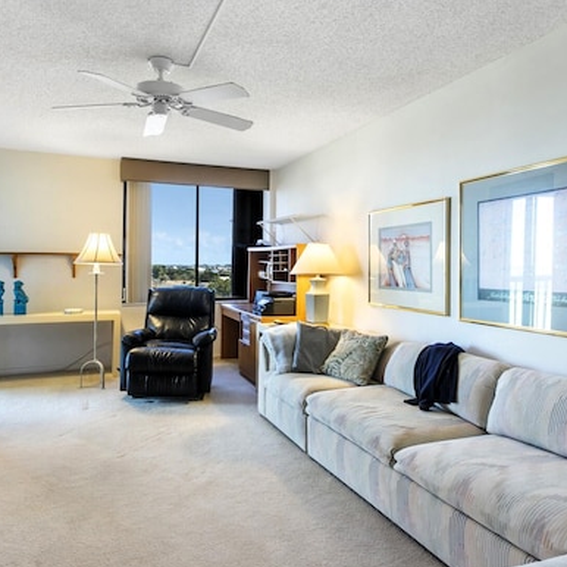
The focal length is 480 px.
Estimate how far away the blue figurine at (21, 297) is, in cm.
524.2
